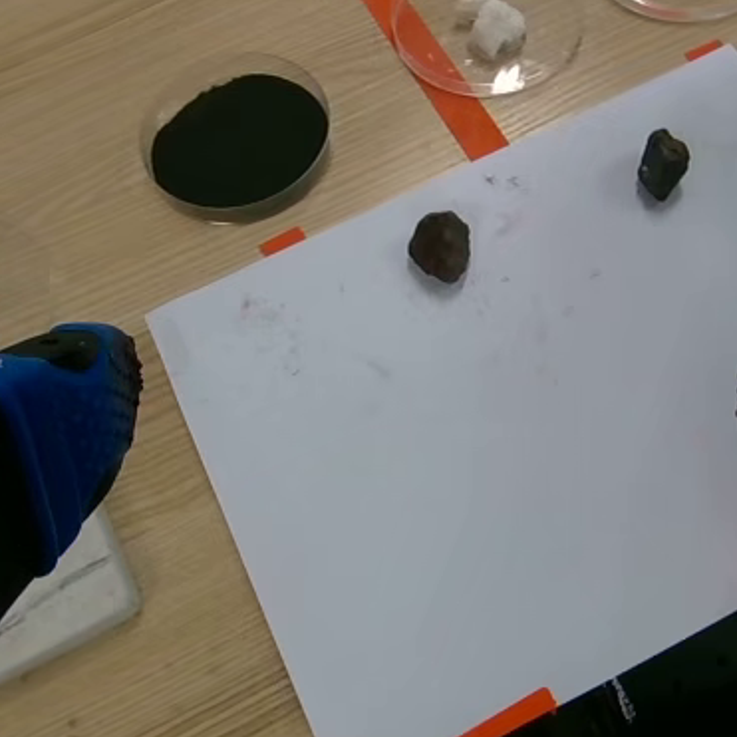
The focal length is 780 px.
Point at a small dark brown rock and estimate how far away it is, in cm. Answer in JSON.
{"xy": [440, 243], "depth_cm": 31.6}
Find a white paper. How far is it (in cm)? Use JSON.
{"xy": [489, 497], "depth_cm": 29.3}
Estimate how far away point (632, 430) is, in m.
0.298
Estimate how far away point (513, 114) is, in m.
0.361
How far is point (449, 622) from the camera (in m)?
0.276
